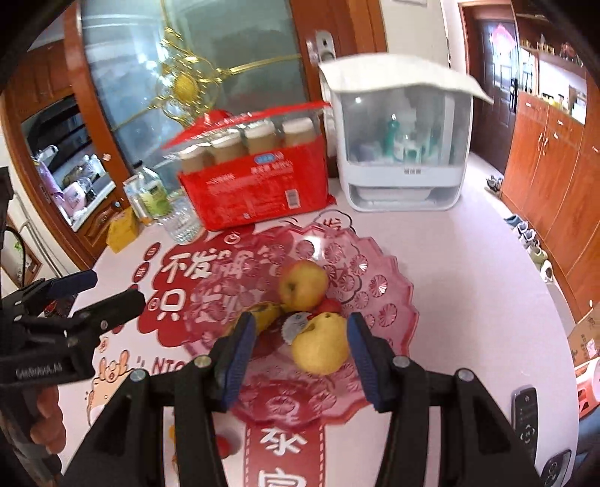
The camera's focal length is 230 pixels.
Pixel 427,232 sits 38.4 centimeters from the camera.
The actual distance between pixel 228,155 and pixel 246,236 is close to 16.9 centimeters.
From the viewpoint of this photo, pixel 443,163 is 33.1 centimeters away.
Pixel 228,155 sits deeper in the scene than pixel 458,326, by 11.7 centimeters.
As the crow flies, pixel 409,200 to pixel 473,184 is 26.2 centimeters.
From the lens, pixel 409,200 is about 42.2 centimeters away.
